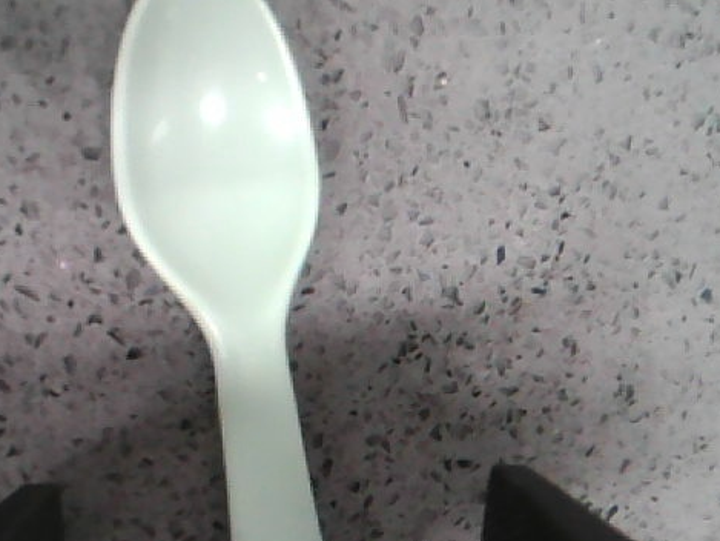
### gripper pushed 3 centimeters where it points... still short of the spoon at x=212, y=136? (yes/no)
No

